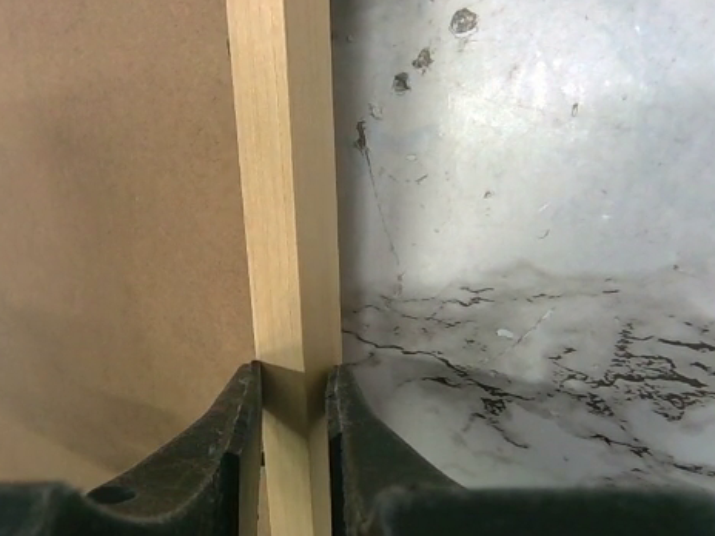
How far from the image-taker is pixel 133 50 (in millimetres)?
169

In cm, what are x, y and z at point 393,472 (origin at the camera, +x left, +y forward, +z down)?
(-0.5, 8.2, 2.8)

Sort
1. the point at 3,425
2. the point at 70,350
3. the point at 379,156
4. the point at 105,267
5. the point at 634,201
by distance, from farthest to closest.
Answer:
1. the point at 3,425
2. the point at 70,350
3. the point at 105,267
4. the point at 379,156
5. the point at 634,201

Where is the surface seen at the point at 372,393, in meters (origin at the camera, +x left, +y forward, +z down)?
(-0.004, 0.162, 0.034)

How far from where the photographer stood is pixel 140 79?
17.0 cm

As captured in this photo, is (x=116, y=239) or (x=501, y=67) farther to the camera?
(x=116, y=239)

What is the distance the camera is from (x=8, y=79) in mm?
209

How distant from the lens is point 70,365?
0.751 feet

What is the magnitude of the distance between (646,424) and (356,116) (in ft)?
0.31

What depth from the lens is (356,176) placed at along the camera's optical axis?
15.5cm

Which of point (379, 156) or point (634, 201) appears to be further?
point (379, 156)

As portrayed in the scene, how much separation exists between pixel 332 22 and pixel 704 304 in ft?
0.34

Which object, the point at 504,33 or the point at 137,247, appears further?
the point at 137,247

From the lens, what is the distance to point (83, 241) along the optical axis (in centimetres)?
20.4

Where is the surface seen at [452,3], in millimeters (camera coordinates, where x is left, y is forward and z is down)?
(-20, 135, -57)

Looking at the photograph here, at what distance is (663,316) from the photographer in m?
0.12

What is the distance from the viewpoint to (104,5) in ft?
0.56

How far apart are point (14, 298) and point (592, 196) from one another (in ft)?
0.74

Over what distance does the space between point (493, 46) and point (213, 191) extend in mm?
79

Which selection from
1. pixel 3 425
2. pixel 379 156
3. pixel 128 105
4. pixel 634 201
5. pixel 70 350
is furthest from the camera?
pixel 3 425

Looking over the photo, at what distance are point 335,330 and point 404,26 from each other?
72mm

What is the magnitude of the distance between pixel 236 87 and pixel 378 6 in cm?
3.9

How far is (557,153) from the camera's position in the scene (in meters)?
0.13
